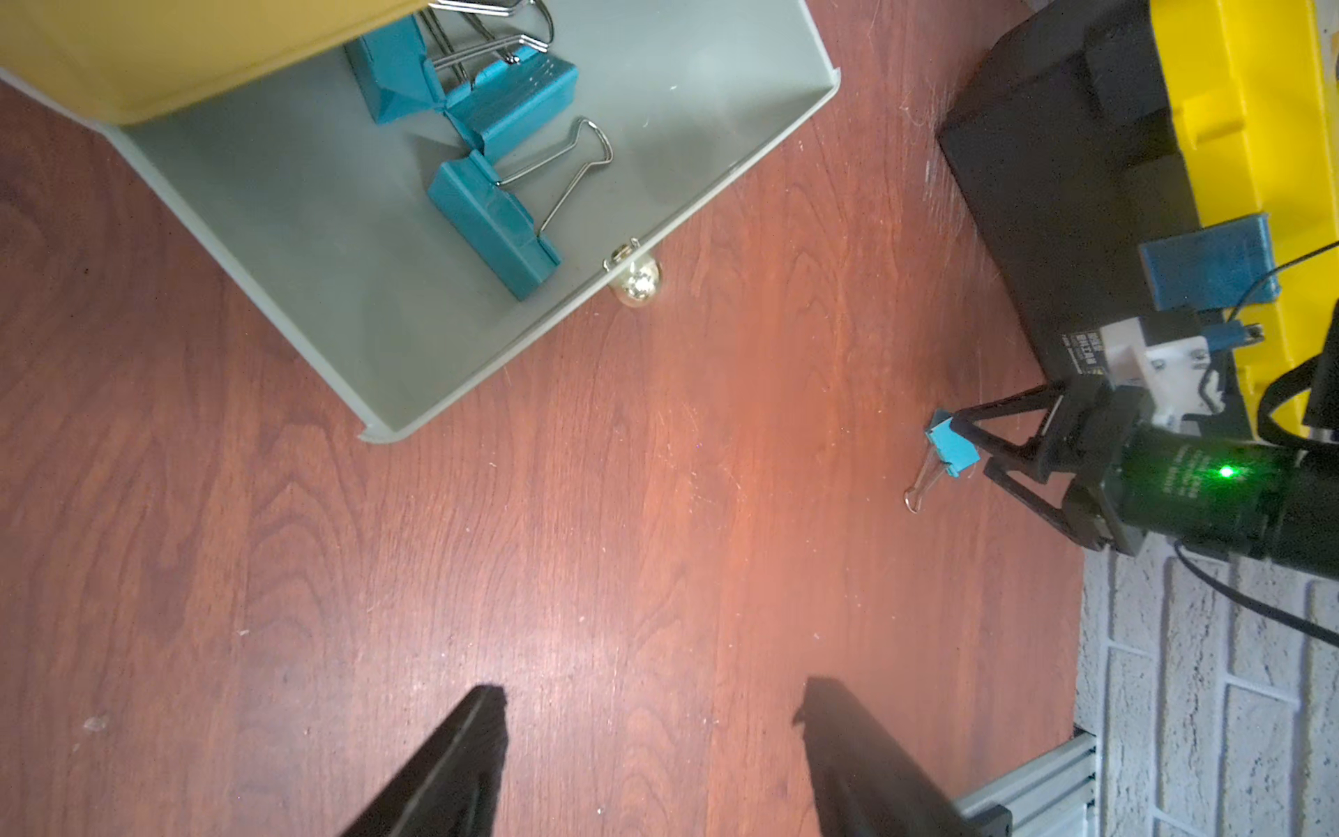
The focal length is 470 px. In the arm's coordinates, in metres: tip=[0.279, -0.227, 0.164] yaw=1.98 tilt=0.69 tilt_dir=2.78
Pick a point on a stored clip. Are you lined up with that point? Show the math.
Stored clip: at (467, 193)
Where the gripper would land if lowered vertically: (504, 541)
Error right in the image ≈ -0.021 m
Error up in the image ≈ 0.139 m
Image right, in the arm's axes = (cos(yaw), sin(yaw)) = (cos(1.98), sin(1.98)) = (-0.398, 0.917)
Image up, in the arm's axes = (-sin(yaw), cos(yaw)) = (-0.917, -0.398)
Move = error right × image right + error up × image up = -0.021 × (-0.398, 0.917) + 0.139 × (-0.917, -0.398) = (-0.119, -0.075) m
Goal = tip + move = (0.279, -0.227) + (-0.119, -0.075) = (0.160, -0.302) m
Distance to move = √((-0.119)² + (-0.075)²) = 0.141 m
Lined up (within 0.02 m)? 0.141 ≥ 0.02, so no
